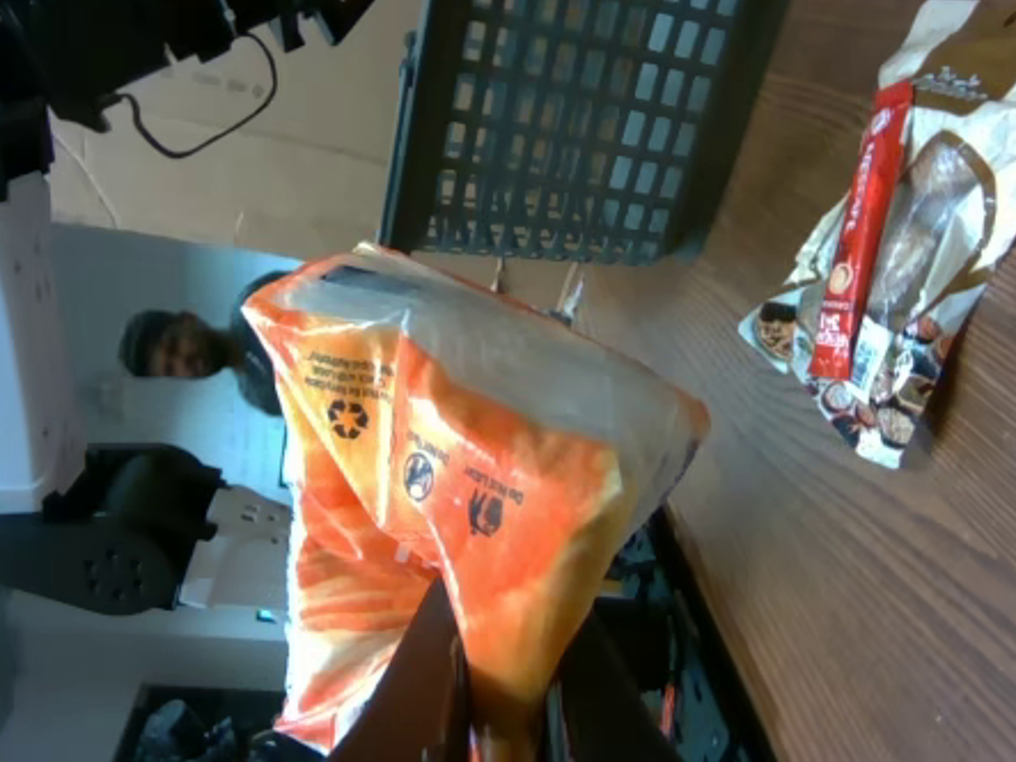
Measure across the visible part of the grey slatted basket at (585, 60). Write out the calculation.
Actual span ≈ 28.0 cm
Opposite edges: (401, 82), (751, 102)
Apparent span = √((751 − 401)² + (102 − 82)²) = 351 px
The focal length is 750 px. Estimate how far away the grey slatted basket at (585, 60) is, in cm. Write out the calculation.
Distance = focal length × actual span / apparent span = 750 × 28.0 / 351 = 59.8 cm
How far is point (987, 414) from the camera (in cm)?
33.5
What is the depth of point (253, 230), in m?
0.923
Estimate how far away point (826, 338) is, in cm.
39.4
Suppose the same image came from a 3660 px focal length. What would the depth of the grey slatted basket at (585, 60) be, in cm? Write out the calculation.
Distance = focal length × actual span / apparent span = 3660 × 28.0 / 351 = 292.0 cm
